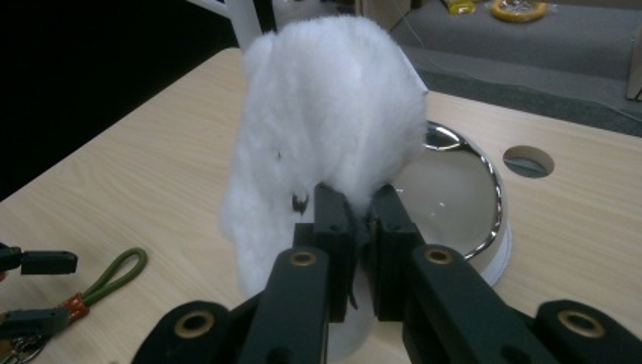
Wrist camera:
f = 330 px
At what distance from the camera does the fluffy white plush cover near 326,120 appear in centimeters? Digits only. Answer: 9.6
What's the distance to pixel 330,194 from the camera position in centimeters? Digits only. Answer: 9.6
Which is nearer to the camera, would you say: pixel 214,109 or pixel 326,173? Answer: pixel 326,173
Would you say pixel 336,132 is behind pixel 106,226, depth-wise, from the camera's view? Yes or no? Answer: no
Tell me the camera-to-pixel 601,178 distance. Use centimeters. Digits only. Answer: 32.6
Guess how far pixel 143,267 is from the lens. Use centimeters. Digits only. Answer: 32.9
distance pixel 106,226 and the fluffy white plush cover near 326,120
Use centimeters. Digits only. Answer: 37.5
